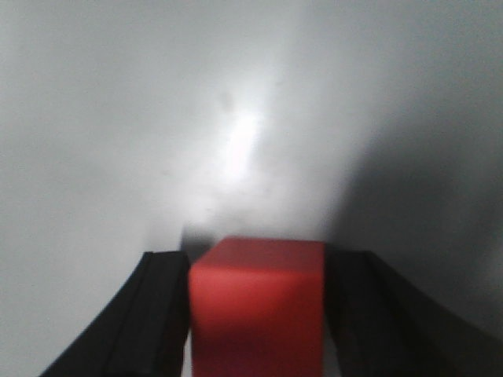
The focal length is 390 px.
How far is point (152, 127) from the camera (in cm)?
14.6
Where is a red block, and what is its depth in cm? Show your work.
Pixel: (255, 290)
Edge pixels: (191, 307), (322, 307)
Apparent size = 322 - 191 = 131 px
Actual size ≈ 3.3 cm
Depth = focal length × actual size / apparent size = 390 × 3.3 / 131 = 9.8 cm
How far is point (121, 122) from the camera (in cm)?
14.8
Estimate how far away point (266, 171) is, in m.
0.135
